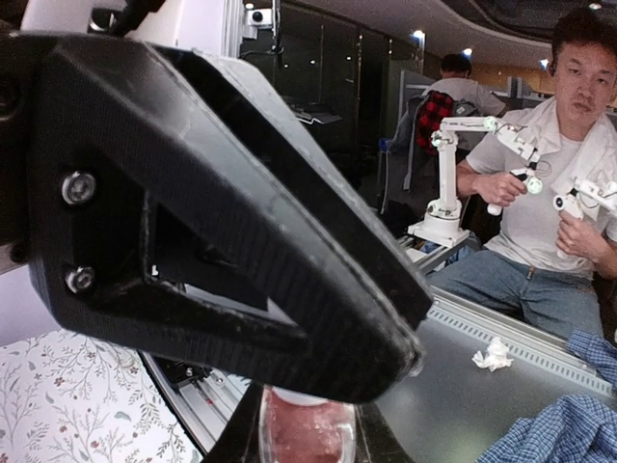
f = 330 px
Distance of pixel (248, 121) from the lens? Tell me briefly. 6.4 cm, roughly.
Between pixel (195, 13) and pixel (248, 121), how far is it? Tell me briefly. Somewhere around 66.9 cm.
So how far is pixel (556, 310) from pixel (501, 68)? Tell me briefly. Approximately 492.8 cm.
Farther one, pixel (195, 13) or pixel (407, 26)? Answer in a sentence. It's pixel (407, 26).
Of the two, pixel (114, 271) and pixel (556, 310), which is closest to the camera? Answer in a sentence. Pixel (114, 271) is closer to the camera.
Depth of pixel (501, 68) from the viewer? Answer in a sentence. The depth is 405.4 cm.
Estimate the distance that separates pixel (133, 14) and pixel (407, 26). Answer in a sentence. My estimate is 491.1 cm.
